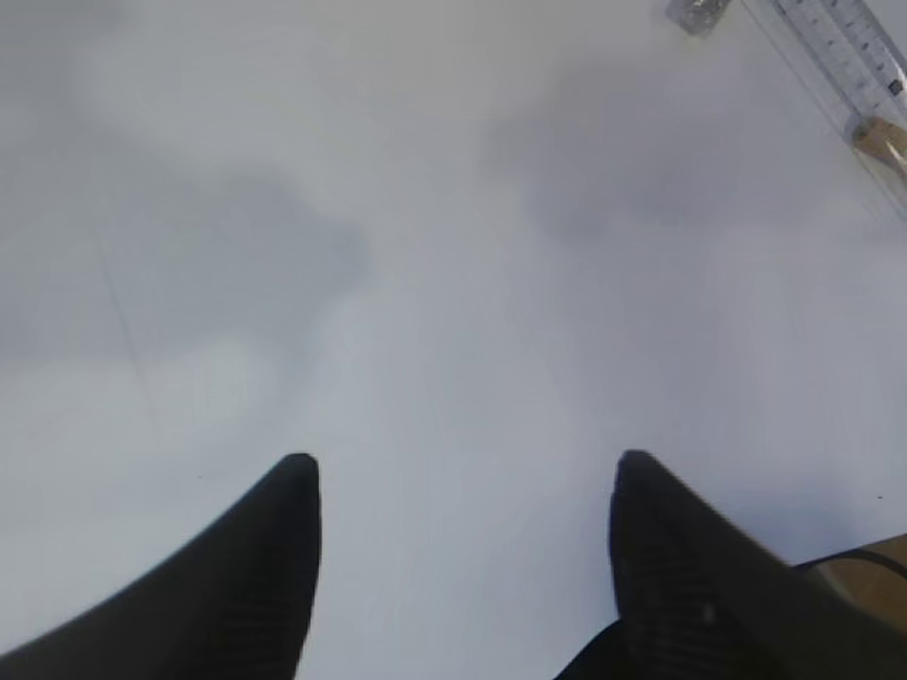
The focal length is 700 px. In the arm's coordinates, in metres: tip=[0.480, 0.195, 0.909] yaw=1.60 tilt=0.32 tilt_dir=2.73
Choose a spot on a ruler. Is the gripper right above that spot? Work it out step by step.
Ruler: pixel (836, 46)
Spot straight below the gripper: (405, 370)
Offset right in the image ≈ 0.171 m
Offset up in the image ≈ 0.128 m
Image right, in the arm's axes = (cos(yaw), sin(yaw)) = (cos(1.60), sin(1.60)) = (-0.029, 1.000)
Image up, in the arm's axes = (-sin(yaw), cos(yaw)) = (-1.000, -0.029)
Move = offset right × image right + offset up × image up = 0.171 × (-0.029, 1.000) + 0.128 × (-1.000, -0.029) = (-0.133, 0.167) m
New position = tip + move = (0.480, 0.195) + (-0.133, 0.167) = (0.347, 0.362) m
Length of the move = √((-0.133)² + 0.167²) = 0.213 m
Lined up (within 0.02 m)? 0.213 ≥ 0.02, so no
